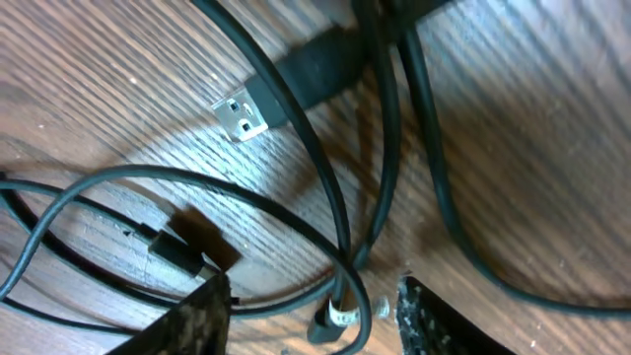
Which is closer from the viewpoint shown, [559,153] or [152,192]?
[559,153]

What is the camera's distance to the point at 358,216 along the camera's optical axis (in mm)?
101

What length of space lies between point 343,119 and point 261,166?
0.095 ft

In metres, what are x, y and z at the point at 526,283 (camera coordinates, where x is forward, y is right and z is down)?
(0.103, 0.069, 0.034)

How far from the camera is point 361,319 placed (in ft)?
0.365

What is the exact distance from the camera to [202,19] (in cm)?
7.9

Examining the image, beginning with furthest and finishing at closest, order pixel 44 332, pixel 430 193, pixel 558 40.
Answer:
pixel 44 332 > pixel 430 193 > pixel 558 40

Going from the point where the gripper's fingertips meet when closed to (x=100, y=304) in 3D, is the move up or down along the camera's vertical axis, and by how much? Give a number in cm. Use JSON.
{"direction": "down", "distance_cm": 2.5}

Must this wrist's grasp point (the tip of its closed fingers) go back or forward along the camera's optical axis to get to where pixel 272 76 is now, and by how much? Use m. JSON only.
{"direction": "back", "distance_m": 0.020}

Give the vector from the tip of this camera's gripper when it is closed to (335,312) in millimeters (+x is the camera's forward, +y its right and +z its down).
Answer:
(17, 8, 13)

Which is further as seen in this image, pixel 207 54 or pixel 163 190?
pixel 163 190

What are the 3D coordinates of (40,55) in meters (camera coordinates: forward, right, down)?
(0.091, -0.079, -0.035)

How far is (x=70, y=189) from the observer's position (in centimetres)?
11.0

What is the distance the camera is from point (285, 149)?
93 millimetres

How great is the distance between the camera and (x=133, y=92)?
0.092 meters

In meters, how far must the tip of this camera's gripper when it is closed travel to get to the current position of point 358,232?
0.023

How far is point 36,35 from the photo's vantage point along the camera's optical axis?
8.8 cm

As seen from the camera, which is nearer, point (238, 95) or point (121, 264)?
point (238, 95)

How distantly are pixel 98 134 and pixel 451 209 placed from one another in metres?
0.111

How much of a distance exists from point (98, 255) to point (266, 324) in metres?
0.075

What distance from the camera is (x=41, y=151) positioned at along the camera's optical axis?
10.8 cm

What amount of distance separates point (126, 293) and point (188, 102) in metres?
0.097

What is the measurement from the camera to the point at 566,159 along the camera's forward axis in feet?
0.269

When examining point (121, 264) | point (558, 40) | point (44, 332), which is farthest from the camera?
point (44, 332)

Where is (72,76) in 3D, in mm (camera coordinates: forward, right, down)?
(92, -71, -30)

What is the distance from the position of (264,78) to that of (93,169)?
7.5 centimetres

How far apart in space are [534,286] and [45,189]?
171 millimetres
